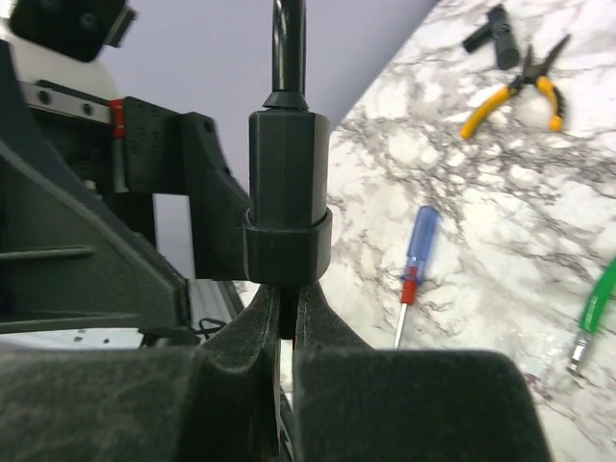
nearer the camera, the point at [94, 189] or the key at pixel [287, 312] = key at pixel [287, 312]
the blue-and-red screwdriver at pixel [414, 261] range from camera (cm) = 41
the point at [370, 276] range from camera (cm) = 47
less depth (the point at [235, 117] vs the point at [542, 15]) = point at [542, 15]
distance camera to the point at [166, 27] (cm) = 58
